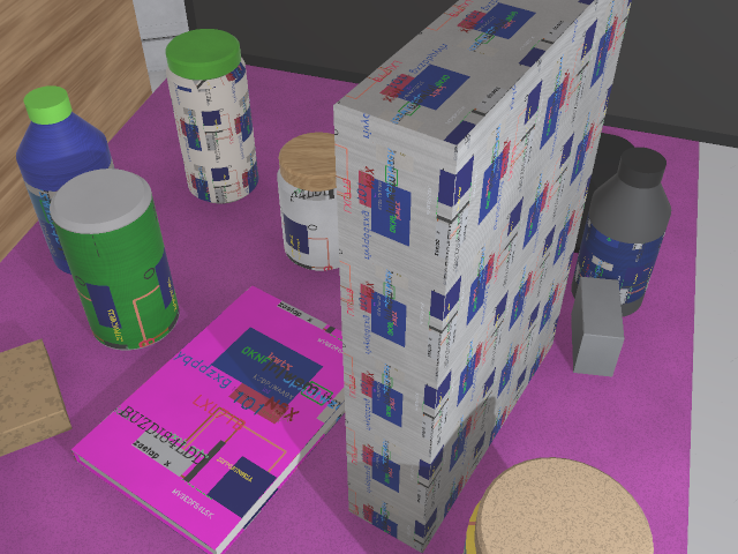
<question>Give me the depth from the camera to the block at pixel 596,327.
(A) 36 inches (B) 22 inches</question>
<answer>(B) 22 inches</answer>
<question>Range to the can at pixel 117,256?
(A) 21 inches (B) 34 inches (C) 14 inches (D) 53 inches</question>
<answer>(A) 21 inches</answer>
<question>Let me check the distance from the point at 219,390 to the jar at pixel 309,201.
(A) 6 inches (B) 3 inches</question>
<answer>(A) 6 inches</answer>
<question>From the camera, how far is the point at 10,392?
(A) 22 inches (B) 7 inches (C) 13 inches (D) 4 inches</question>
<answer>(A) 22 inches</answer>
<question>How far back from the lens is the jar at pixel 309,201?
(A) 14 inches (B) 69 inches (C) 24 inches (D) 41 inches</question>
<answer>(C) 24 inches</answer>
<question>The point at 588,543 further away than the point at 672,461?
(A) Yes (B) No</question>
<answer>(B) No</answer>
